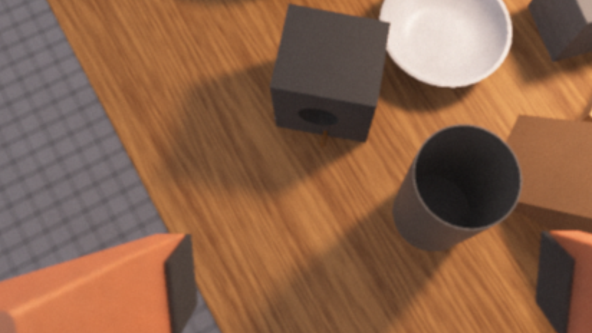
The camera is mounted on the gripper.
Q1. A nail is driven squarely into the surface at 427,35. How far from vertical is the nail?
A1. 0 deg

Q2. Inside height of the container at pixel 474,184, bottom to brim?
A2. 4.5 inches

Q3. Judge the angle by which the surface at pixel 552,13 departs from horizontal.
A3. 90 deg

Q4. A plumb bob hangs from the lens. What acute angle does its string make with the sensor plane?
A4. 73 deg

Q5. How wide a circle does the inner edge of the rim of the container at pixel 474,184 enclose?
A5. 2.9 inches

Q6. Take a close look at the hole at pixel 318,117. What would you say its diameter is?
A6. 1.3 inches

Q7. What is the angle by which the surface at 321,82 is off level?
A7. 0 deg

